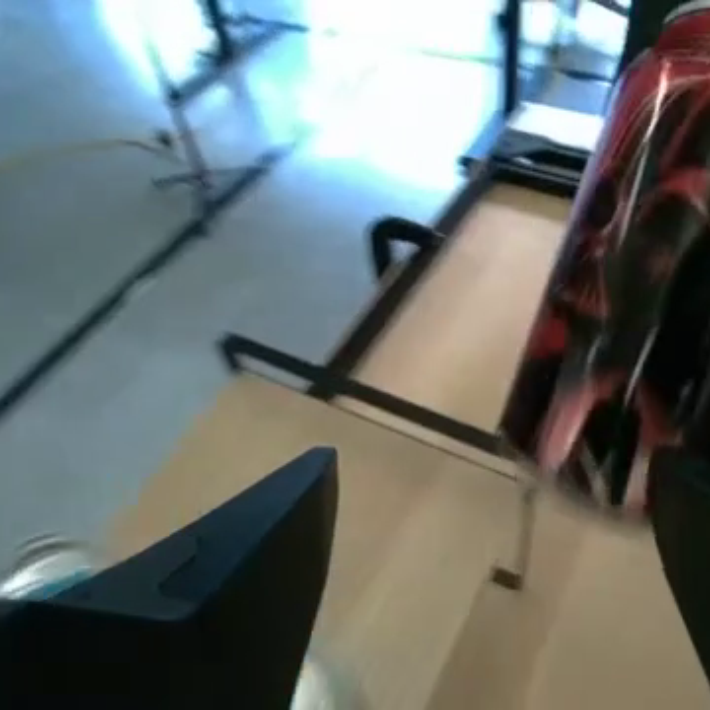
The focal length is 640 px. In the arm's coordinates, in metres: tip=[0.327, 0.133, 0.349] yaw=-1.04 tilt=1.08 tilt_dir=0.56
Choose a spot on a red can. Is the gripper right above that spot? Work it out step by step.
Red can: at (699, 257)
Going straight down, the gripper lands: below the image
Gap right in the image ≈ 0.040 m
Gap up in the image ≈ 0.032 m
Image right, in the arm's axes = (cos(yaw), sin(yaw)) = (cos(-1.04), sin(-1.04)) = (0.506, -0.862)
Image up, in the arm's axes = (-sin(yaw), cos(yaw)) = (0.862, 0.506)
Move = gap right · image right + gap up · image up = 0.040 · (0.506, -0.862) + 0.032 · (0.862, 0.506) = (0.048, -0.018) m
Goal = tip + move = (0.327, 0.133) + (0.048, -0.018) = (0.375, 0.115) m
Length of the move = √(0.048² + (-0.018)²) = 0.051 m
Lined up (within 0.02 m)? 0.051 ≥ 0.02, so no
